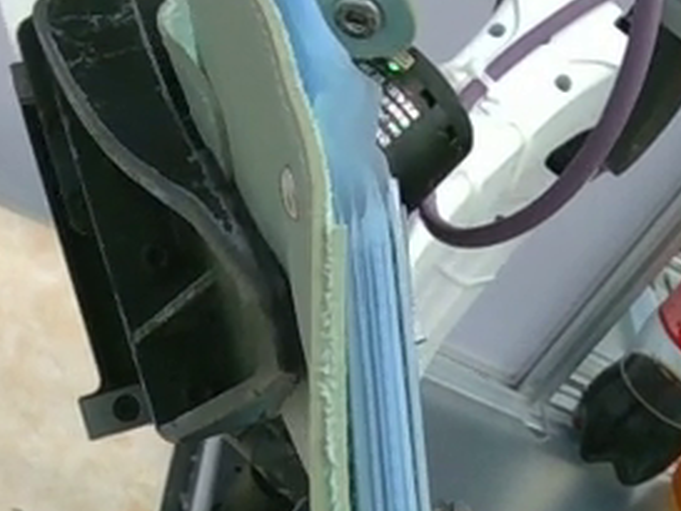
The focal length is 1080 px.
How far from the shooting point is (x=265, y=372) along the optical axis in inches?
6.96

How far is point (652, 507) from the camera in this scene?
972 mm

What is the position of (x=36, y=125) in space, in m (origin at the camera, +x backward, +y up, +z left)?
(-0.253, 0.029, 0.069)

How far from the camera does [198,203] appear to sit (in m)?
0.196

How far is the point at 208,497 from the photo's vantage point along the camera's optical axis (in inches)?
28.15

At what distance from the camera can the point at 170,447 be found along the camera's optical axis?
74.4 cm

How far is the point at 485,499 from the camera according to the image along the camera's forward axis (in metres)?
0.865

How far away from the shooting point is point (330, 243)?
0.114 meters

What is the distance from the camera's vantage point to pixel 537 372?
99.3cm

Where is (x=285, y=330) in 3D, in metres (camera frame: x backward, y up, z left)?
(-0.164, -0.012, 0.008)

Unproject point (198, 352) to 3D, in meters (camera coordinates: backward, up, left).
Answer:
(-0.225, -0.021, 0.029)

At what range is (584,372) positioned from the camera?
105.8 cm

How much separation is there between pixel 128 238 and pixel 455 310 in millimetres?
405
